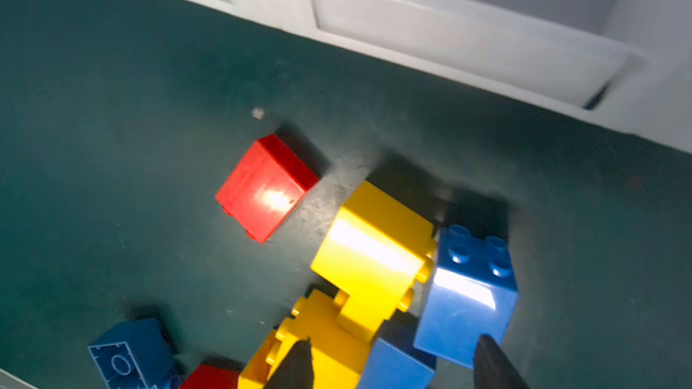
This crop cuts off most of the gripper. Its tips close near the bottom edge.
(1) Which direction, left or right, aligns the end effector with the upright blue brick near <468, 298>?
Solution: Right, that's it.
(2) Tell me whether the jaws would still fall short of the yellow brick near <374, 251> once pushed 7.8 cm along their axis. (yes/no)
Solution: No.
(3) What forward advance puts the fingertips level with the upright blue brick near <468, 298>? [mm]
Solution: 33 mm along the approach axis.
